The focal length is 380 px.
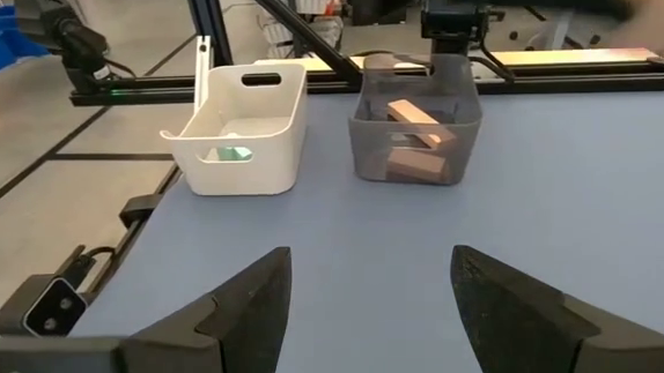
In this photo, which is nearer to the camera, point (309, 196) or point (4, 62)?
point (309, 196)

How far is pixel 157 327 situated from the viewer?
61 mm

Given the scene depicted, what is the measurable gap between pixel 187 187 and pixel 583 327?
0.436m

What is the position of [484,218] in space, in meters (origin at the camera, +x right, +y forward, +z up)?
(0.149, 0.363, -0.032)

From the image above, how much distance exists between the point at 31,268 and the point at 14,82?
2589 millimetres

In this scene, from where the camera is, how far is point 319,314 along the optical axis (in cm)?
29.5

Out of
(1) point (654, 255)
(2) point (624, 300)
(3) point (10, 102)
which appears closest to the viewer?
(2) point (624, 300)

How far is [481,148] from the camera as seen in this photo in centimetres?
46.0

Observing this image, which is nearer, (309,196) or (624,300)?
(624,300)

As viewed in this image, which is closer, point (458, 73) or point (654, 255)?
point (654, 255)

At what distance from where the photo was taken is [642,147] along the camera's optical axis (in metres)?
0.435

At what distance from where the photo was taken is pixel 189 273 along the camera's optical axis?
0.337 m

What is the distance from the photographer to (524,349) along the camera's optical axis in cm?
7.0

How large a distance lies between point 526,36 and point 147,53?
307.0cm

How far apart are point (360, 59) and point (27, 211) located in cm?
197.6

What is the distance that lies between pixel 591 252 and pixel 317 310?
0.800 ft

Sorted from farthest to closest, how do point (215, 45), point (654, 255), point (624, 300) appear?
1. point (215, 45)
2. point (654, 255)
3. point (624, 300)

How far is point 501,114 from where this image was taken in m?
0.520

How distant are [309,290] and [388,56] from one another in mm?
352

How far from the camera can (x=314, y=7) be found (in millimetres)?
2628

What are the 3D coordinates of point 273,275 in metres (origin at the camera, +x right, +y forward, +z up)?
(-0.013, 0.083, -0.020)

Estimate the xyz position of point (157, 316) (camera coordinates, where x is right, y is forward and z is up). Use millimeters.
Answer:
(-143, 302, -107)

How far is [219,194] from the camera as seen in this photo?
0.417m
